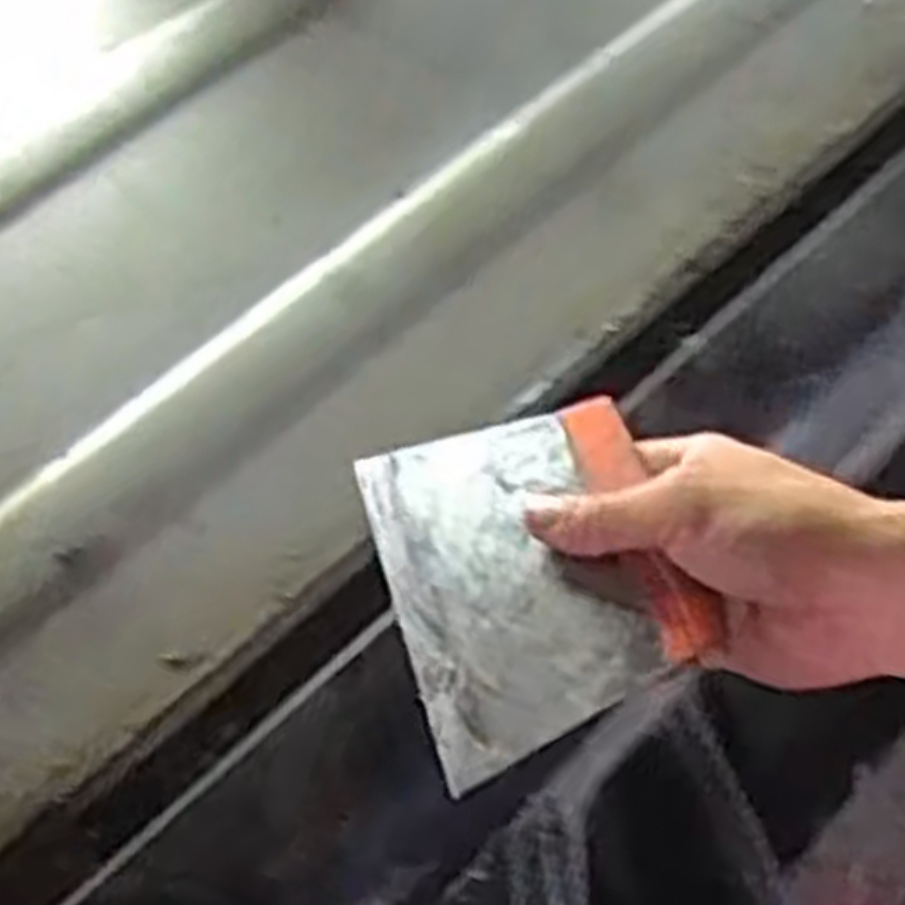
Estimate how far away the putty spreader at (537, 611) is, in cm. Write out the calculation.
Opposite edges: (441, 437), (540, 753)
Actual span ≈ 11.6 cm
Apparent span = √((540 − 441)² + (753 − 437)²) = 331 px
Focal length ≈ 1390 px
Distance from the camera = focal length × actual span ÷ apparent span = 1390 × 11.6 ÷ 331 = 48.7 cm
